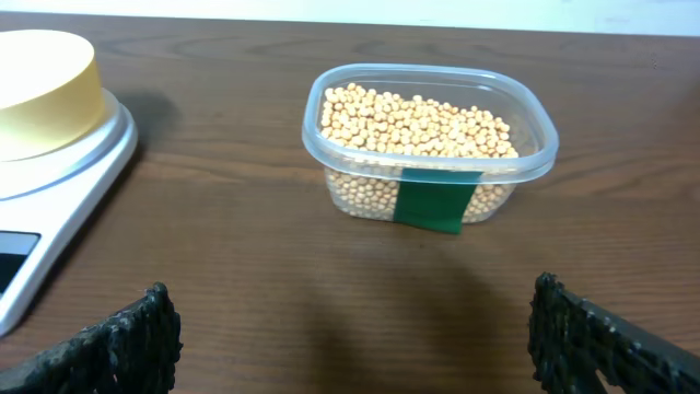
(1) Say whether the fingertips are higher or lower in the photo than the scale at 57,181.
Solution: lower
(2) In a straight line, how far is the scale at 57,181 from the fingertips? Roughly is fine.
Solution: 25 centimetres
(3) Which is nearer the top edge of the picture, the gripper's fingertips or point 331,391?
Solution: the gripper's fingertips
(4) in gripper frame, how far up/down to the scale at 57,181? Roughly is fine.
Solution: down: 2 centimetres
